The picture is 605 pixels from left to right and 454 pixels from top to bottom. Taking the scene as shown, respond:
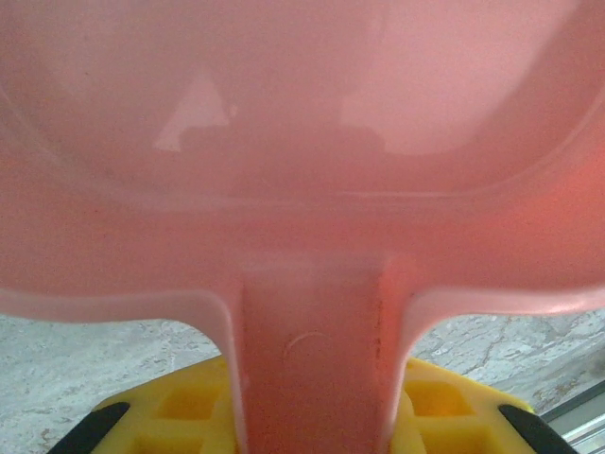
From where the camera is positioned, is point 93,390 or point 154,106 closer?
point 154,106

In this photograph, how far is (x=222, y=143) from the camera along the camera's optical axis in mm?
77

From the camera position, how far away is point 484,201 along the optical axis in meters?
0.076

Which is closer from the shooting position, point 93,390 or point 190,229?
point 190,229

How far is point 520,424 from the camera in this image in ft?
0.189

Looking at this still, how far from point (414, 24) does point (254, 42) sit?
0.031 m

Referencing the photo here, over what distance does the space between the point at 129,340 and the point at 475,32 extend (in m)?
0.140

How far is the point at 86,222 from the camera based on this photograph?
0.221 feet

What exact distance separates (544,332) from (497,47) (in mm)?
131

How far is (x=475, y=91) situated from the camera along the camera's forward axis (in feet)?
0.246

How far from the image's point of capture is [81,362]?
138 millimetres

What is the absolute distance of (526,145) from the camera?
76 mm

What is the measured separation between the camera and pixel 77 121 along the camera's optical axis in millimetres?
74

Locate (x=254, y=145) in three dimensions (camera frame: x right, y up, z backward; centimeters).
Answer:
(-1.1, 1.7, -7.7)

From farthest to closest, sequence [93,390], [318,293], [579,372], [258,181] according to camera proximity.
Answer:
[579,372], [93,390], [258,181], [318,293]

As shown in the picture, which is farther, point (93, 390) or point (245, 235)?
point (93, 390)

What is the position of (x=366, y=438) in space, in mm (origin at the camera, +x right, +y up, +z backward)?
(10, -36, -62)

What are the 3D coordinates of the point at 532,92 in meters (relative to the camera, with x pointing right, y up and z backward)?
(0.046, 0.027, -0.074)

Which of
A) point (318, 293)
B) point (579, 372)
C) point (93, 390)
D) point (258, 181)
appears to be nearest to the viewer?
point (318, 293)

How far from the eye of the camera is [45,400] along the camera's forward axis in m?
0.150

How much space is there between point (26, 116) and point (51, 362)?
10.5 centimetres

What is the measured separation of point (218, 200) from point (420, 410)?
2.29 inches

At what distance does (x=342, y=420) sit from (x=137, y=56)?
7.6cm
